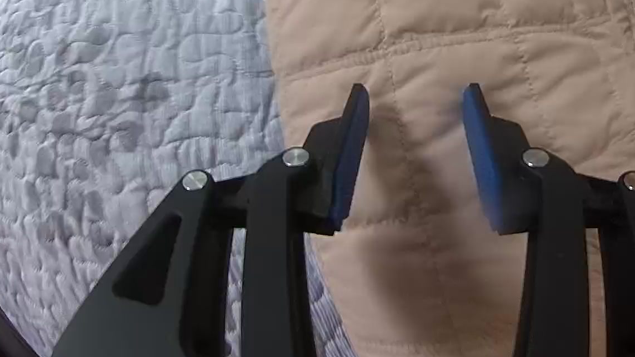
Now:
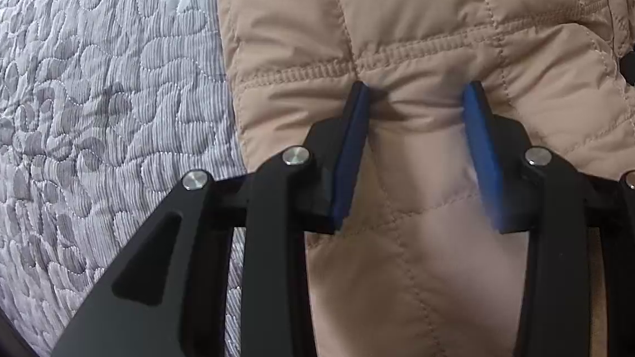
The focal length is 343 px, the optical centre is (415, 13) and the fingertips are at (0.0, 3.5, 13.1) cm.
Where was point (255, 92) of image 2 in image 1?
[300, 84]
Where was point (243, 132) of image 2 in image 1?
[289, 119]
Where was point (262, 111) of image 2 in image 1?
[306, 101]
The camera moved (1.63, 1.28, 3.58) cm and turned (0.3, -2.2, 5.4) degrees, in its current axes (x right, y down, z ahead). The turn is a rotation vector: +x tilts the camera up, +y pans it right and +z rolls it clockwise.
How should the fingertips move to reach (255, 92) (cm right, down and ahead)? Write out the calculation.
Same point in image 1: (300, 84)
Lens distortion: too large to triangulate
Depth ≈ 11.8 cm
Right of the camera ≈ -6.1 cm
Down from the camera ≈ 3.0 cm
Offset = (right, down, depth) − fingertips = (-6.1, 3.0, 11.8) − (0.0, 3.5, 13.1) = (-6.1, -0.5, -1.3) cm
Between the fingers? no
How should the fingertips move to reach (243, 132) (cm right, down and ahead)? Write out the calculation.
Same point in image 1: (289, 119)
Lens distortion: too large to triangulate
Depth ≈ 11.6 cm
Right of the camera ≈ -6.7 cm
Down from the camera ≈ 4.7 cm
Offset = (right, down, depth) − fingertips = (-6.7, 4.7, 11.6) − (0.0, 3.5, 13.1) = (-6.7, 1.2, -1.5) cm
Between the fingers? no
